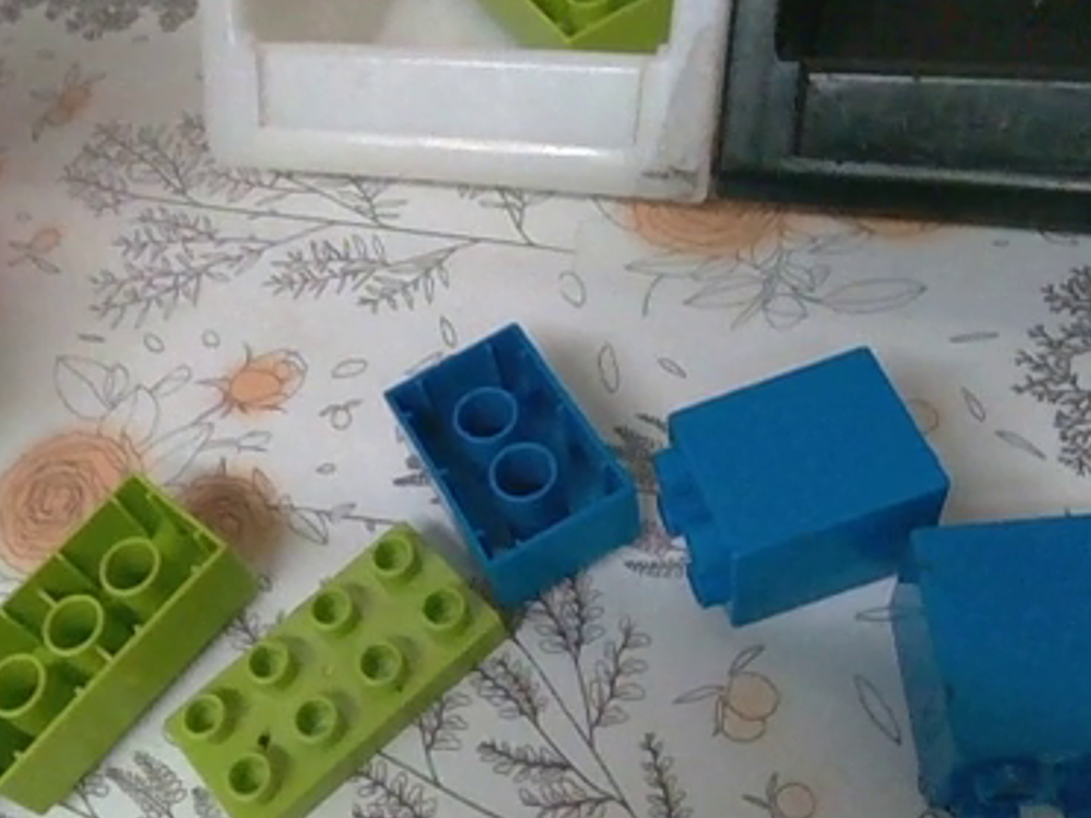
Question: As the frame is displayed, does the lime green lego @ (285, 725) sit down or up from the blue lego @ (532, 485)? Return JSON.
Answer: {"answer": "down"}

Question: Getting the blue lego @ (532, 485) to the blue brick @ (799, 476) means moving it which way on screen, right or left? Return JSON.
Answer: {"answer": "right"}

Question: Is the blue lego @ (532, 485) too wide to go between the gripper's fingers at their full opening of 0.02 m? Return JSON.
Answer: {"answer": true}

